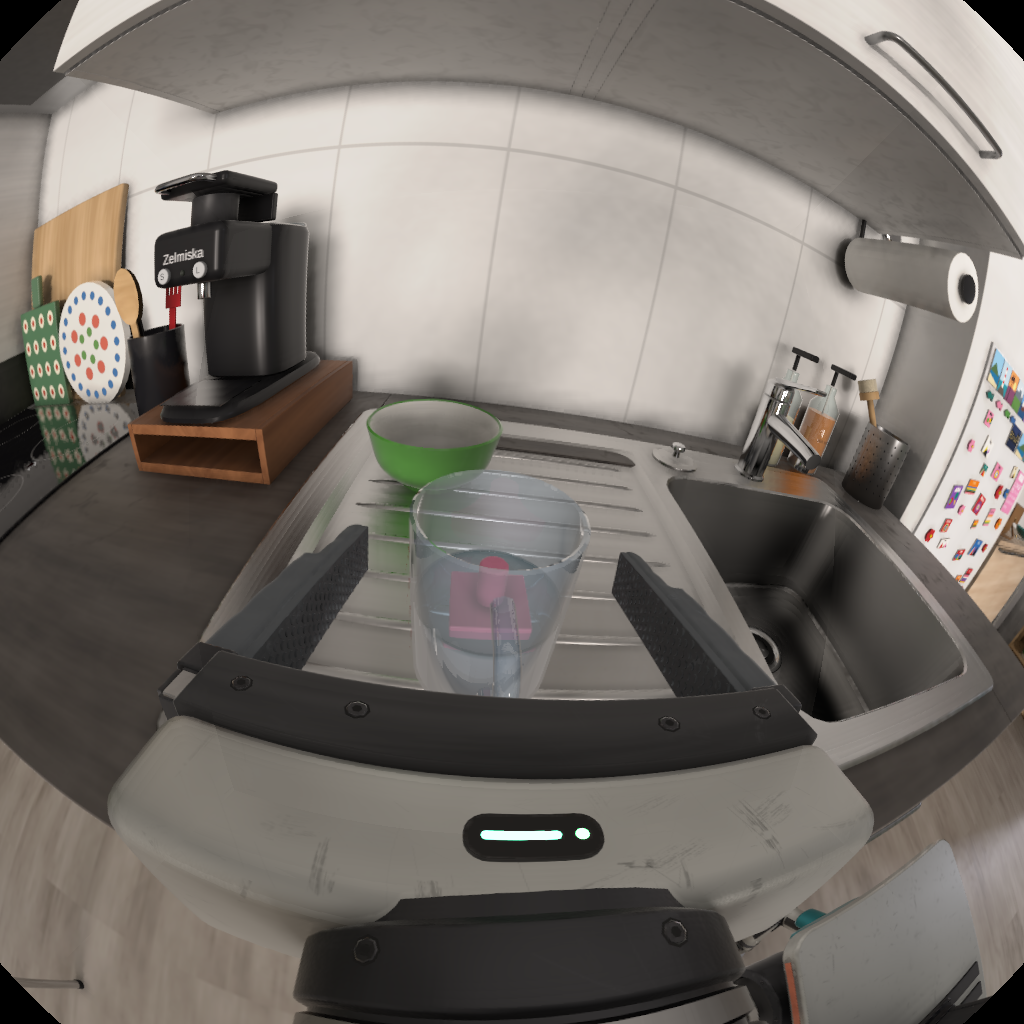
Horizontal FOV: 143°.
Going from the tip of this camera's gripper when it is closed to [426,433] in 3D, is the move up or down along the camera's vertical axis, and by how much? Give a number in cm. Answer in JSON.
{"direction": "up", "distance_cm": 11.2}

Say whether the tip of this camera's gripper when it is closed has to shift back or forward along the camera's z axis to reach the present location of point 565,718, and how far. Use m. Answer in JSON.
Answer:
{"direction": "back", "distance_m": 0.137}

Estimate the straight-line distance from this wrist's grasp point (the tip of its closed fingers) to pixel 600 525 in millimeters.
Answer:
207

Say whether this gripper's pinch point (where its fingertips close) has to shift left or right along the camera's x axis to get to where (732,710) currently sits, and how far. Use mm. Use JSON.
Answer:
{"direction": "right", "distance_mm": 56}

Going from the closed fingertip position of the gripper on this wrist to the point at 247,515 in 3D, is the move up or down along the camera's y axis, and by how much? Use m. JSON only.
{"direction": "up", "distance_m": 0.022}

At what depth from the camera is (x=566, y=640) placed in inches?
10.37

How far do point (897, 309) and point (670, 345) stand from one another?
22.05 inches

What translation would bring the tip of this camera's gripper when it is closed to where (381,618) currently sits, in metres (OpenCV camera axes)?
(-0.076, 0.045, 0.048)

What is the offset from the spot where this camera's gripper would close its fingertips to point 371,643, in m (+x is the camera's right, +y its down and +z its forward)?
(-0.079, 0.057, 0.033)

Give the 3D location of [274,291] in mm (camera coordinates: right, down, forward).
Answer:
(-263, -244, 357)

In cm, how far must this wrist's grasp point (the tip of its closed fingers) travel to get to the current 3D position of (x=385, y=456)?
18.9

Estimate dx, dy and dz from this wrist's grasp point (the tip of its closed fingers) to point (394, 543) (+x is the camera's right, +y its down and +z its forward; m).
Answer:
(-0.086, 0.000, 0.118)

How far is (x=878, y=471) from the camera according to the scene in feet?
1.75

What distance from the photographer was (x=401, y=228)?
480 mm

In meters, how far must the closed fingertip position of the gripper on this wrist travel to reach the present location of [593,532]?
0.19

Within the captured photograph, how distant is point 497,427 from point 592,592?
0.19 m

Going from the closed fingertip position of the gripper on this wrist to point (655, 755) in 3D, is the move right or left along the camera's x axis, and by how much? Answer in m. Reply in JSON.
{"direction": "right", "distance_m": 0.034}

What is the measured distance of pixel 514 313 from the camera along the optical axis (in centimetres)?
55.9

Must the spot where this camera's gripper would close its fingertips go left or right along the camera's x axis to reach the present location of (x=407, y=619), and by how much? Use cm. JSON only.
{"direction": "left", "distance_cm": 6.0}

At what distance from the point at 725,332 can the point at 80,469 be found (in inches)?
38.00
